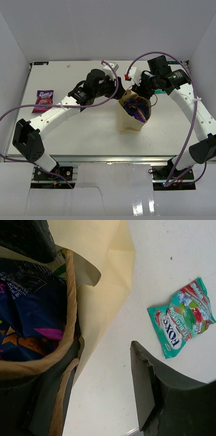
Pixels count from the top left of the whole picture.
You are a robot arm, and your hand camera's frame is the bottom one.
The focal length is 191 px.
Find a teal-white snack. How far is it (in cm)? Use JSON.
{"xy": [182, 316], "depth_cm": 44.1}
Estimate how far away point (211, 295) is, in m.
0.482
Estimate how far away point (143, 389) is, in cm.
9.9
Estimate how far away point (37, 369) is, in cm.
8.7
